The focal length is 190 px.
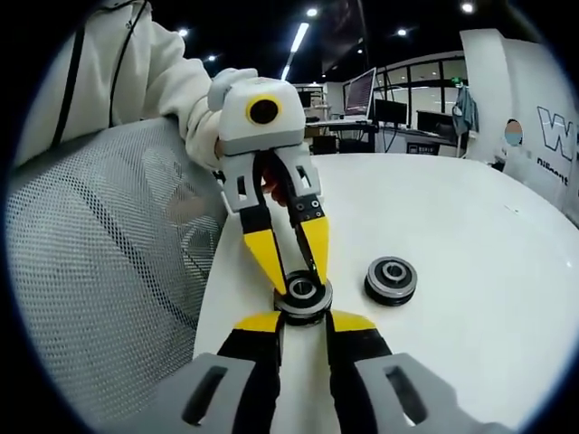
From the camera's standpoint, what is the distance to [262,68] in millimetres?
3687

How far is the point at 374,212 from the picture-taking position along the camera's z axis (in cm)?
25.3

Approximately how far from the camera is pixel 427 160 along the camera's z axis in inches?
21.86

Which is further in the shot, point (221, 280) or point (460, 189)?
point (460, 189)

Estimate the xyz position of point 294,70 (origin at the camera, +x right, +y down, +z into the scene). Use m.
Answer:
(-0.085, -4.084, 3.933)

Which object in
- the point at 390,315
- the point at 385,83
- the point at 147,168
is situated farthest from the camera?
the point at 385,83

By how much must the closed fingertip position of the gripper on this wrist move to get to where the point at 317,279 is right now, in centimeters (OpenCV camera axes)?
(1.0, -2.2, 0.5)

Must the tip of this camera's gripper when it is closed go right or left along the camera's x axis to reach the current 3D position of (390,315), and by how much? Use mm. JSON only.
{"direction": "right", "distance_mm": 66}

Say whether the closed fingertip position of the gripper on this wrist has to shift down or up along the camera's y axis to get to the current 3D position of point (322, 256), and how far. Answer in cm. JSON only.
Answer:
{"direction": "up", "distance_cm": 3.8}

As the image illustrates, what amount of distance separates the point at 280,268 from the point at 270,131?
0.112 m

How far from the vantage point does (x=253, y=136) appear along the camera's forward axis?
5.88 inches

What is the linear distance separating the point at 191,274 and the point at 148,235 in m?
0.064

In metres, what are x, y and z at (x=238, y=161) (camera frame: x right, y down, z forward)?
(-0.054, -0.056, 0.162)

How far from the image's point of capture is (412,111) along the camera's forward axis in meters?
3.063

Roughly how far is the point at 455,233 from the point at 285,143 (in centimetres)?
24.0

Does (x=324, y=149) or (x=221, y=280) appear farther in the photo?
(x=324, y=149)

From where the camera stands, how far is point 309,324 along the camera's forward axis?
119 millimetres

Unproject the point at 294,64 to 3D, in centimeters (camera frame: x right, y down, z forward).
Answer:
(-8.1, -401.0, 364.1)

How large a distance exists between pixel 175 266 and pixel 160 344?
8.5 centimetres

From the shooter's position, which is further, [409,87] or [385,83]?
[385,83]

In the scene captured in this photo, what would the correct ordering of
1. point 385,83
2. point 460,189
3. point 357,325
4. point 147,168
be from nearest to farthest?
1. point 357,325
2. point 147,168
3. point 460,189
4. point 385,83

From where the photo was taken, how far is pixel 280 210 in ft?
0.921

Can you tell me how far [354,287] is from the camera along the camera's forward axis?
149mm

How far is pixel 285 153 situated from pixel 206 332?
167mm

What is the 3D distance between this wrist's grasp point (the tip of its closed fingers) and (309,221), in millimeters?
65

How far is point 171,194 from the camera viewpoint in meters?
0.195

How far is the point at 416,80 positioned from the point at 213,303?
183.60 inches
